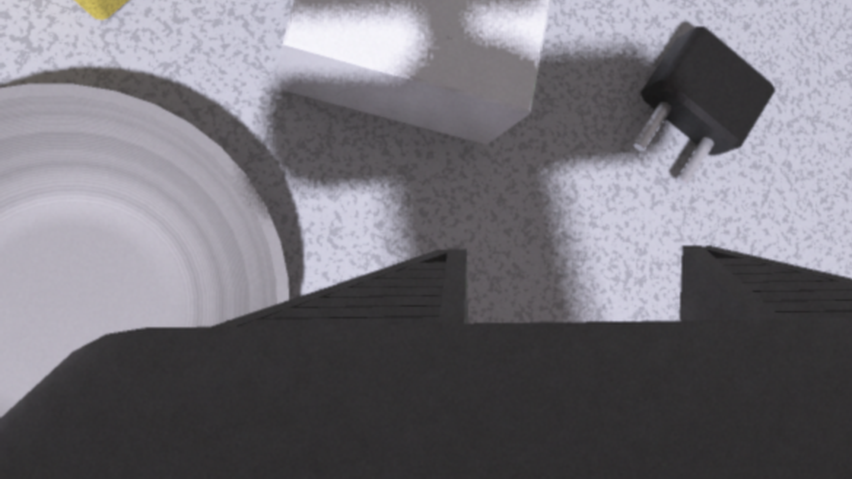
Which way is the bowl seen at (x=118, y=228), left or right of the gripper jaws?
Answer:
Left
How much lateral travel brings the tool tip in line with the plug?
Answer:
60 mm to the right
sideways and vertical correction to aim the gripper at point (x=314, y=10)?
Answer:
58 mm to the left, 40 mm up
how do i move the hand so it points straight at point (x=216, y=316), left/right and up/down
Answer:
87 mm to the left, 42 mm down
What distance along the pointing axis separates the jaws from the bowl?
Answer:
Approx. 92 mm
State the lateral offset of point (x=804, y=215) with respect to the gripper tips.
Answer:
103 mm to the right
